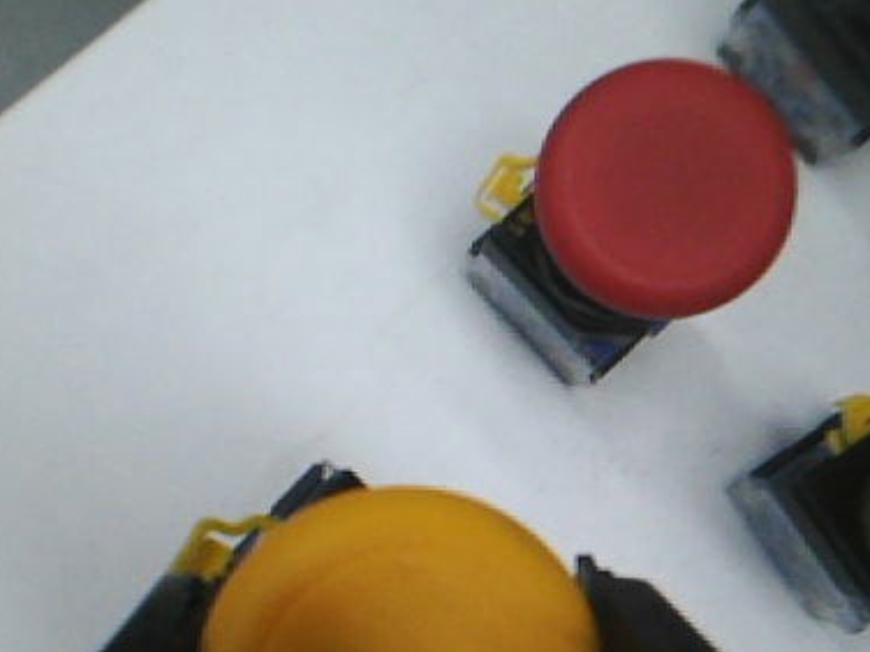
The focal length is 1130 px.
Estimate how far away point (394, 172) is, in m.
0.242
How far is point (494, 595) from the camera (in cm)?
10.6
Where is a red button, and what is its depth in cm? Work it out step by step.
Pixel: (665, 179)
Edges: (535, 189), (794, 189)
Size in the image = 794 − 535 = 259 px
Actual size ≈ 3.8 cm
Depth = focal length × actual size / size in the image = 1130 × 3.8 / 259 = 16.6 cm
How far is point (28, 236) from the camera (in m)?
0.236
